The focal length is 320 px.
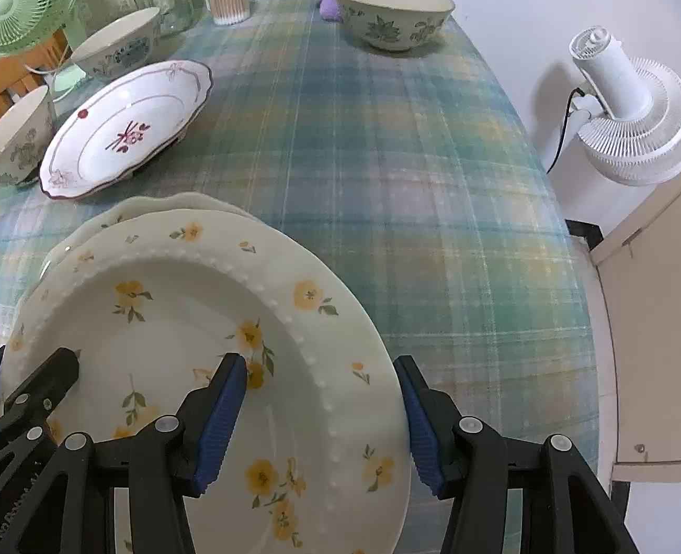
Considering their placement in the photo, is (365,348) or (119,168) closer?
(365,348)

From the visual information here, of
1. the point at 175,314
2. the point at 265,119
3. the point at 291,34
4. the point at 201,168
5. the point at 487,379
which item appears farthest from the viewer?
the point at 291,34

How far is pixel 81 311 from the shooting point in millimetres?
118

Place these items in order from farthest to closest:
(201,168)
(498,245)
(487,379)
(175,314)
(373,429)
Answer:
(201,168) → (498,245) → (487,379) → (175,314) → (373,429)

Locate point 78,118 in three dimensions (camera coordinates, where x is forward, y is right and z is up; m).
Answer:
(0.212, -0.257, 0.161)

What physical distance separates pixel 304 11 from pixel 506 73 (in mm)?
429

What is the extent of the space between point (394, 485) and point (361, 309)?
0.194 ft

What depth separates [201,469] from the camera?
0.203 ft

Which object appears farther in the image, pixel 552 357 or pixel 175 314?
pixel 552 357

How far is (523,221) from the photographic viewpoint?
0.646ft

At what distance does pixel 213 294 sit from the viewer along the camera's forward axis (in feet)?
0.403

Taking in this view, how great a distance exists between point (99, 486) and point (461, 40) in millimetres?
497

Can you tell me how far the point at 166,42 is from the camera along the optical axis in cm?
32.0

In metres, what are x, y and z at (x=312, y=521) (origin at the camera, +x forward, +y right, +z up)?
(0.084, -0.008, -0.080)

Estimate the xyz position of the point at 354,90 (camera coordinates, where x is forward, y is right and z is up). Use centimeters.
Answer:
(25.0, 1.5, 16.3)

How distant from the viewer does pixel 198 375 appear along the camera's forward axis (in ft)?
0.399

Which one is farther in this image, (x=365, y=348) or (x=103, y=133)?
(x=103, y=133)

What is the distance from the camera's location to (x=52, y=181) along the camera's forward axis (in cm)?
17.5

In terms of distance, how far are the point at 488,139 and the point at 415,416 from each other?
232 mm

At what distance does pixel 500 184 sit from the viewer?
0.688ft

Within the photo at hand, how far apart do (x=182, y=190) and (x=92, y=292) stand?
10.9 cm

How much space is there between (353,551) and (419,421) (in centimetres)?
4.9

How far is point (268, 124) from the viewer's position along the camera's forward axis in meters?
0.229
